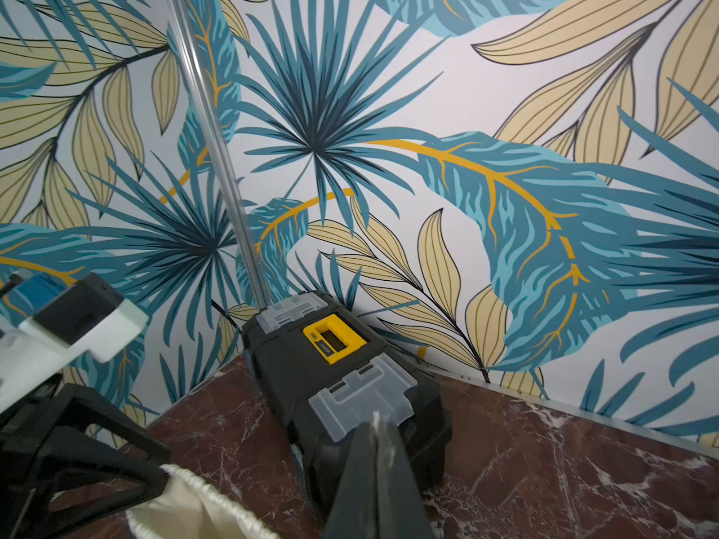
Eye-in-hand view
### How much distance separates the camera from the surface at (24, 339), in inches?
7.5 inches

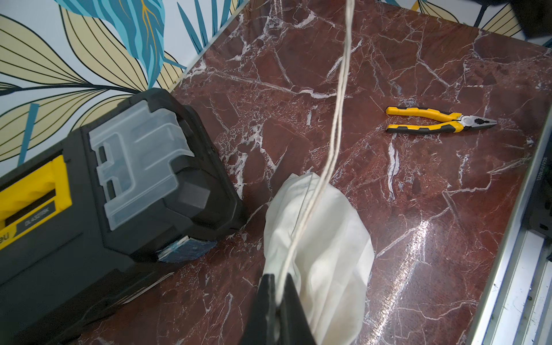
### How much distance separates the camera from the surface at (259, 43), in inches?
19.8 inches

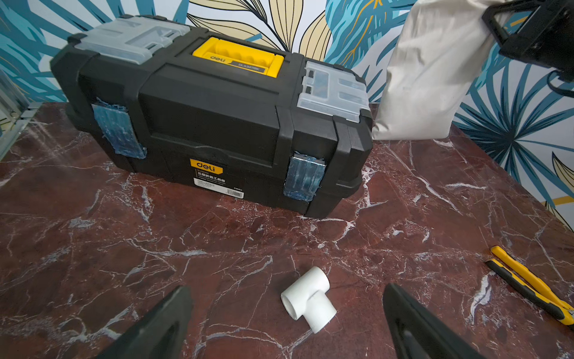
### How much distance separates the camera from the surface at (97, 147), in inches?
14.8 inches

